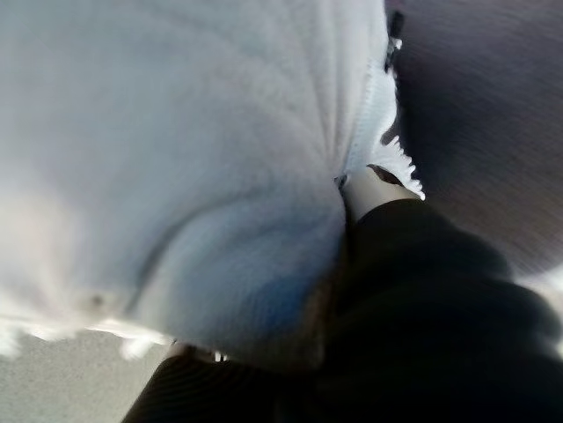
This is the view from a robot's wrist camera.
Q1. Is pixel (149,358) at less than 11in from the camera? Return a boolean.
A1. False

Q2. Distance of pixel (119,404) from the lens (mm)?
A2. 480mm.

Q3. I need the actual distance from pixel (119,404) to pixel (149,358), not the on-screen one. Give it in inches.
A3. 3.2in.

